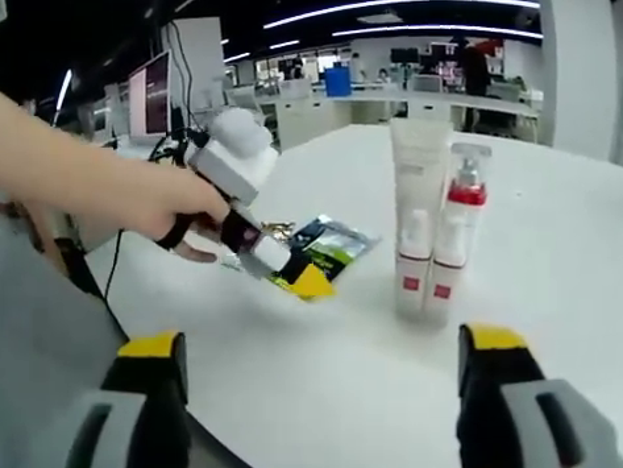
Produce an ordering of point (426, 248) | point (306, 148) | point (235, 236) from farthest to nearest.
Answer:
point (306, 148) > point (235, 236) > point (426, 248)

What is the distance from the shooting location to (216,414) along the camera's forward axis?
0.640ft

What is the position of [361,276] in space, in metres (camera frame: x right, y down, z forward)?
(0.061, 0.053, 0.336)

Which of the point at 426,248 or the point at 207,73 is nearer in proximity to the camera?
the point at 426,248

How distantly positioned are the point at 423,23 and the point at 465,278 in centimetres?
607.3

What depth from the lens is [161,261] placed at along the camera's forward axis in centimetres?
40.9

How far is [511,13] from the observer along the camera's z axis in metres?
2.86

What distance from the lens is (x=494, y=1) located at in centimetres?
242.2

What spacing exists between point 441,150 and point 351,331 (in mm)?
195

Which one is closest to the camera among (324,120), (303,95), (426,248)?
(426,248)

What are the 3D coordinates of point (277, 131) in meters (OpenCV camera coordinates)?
(-0.443, -1.294, 3.313)

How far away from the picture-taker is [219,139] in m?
0.22

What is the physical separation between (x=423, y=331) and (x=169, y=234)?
25.6cm

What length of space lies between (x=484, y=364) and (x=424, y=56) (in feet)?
17.19

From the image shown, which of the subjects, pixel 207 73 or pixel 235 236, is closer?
pixel 235 236

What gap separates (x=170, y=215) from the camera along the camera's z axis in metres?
0.21

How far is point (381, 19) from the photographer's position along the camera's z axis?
13.571 ft

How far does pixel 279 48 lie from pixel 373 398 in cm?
613.3

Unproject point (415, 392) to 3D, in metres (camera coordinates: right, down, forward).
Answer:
(0.086, 0.137, 0.196)

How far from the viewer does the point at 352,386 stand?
0.695 ft

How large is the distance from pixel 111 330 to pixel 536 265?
1.892 ft

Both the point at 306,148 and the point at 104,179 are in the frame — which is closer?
the point at 104,179

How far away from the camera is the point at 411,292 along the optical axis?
0.24m
